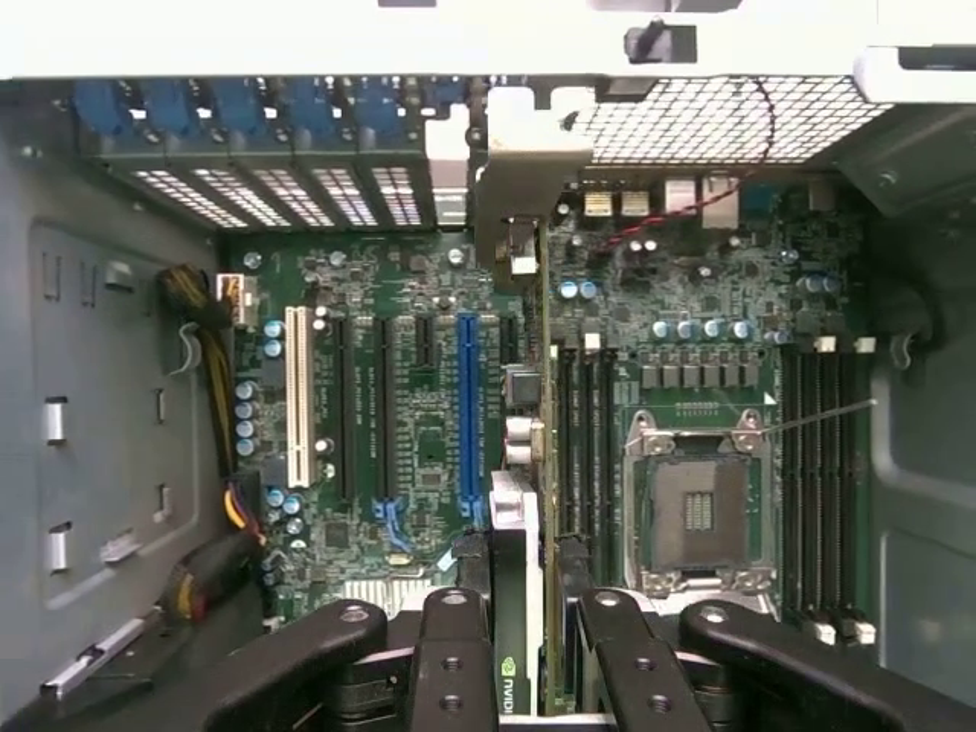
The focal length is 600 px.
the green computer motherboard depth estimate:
0.303 meters
